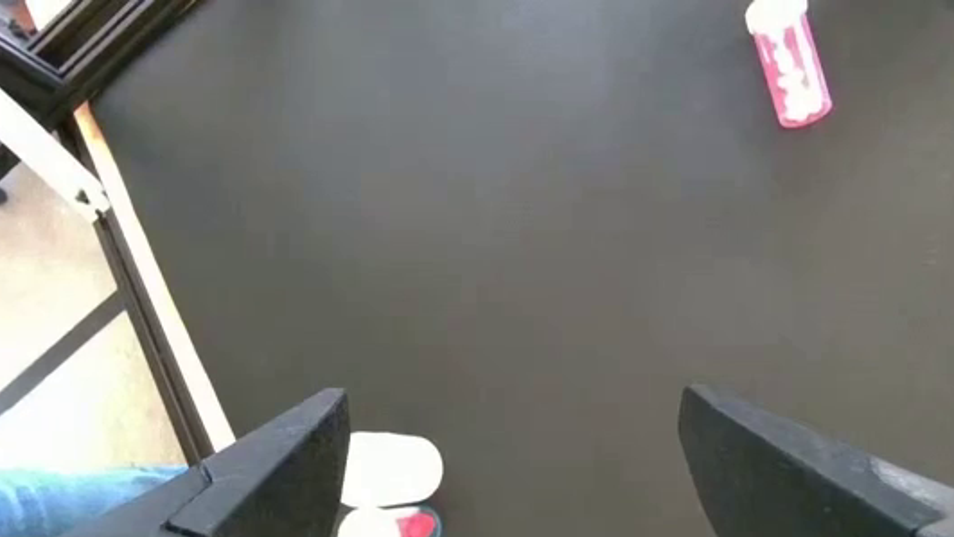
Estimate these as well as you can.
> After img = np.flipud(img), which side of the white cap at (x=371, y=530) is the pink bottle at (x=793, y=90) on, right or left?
right
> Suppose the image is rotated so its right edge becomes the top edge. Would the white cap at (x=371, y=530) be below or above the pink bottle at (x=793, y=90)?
below
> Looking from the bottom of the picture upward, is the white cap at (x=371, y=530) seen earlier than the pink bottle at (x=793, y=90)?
yes
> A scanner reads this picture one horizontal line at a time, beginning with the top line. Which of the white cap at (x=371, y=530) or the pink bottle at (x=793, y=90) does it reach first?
the pink bottle
